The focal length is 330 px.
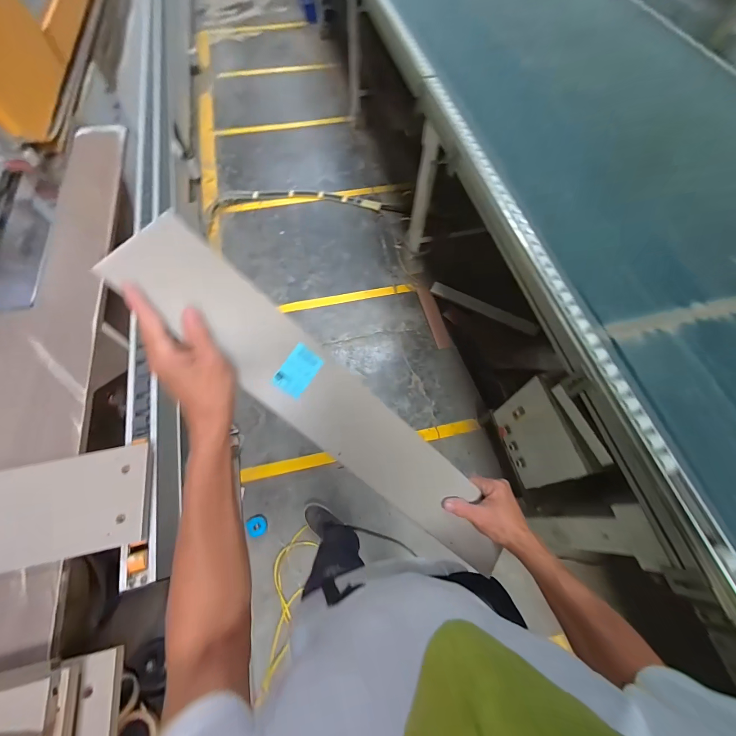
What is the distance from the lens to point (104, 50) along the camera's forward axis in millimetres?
1406

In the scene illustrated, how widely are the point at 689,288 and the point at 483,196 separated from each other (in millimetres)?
617

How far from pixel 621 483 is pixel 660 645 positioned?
2.533 ft

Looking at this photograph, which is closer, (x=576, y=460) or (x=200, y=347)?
(x=200, y=347)

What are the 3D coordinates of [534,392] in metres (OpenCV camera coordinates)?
(0.564, 0.085, 1.107)

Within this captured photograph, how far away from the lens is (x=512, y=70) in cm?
167.8

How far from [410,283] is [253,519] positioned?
1.429 metres

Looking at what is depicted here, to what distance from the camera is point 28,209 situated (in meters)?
0.916

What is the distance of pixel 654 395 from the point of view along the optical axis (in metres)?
0.738

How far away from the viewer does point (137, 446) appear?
0.572 m

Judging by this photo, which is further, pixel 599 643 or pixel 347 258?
pixel 347 258

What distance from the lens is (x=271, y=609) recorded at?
3.954 feet

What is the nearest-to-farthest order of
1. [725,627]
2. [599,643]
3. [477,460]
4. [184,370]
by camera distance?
[184,370], [599,643], [725,627], [477,460]

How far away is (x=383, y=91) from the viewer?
6.816 feet

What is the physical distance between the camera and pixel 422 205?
1.586 m

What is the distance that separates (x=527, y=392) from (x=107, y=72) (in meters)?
2.158

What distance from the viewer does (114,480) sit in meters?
0.554

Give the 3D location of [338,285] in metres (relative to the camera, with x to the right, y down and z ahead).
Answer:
(-0.174, -0.487, 1.923)

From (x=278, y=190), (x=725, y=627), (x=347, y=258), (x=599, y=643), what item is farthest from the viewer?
(x=278, y=190)

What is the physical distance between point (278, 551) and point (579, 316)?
1314mm

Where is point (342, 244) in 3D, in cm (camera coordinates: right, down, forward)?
(-16.1, -76.7, 202.5)

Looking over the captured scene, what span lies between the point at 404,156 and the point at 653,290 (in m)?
1.886
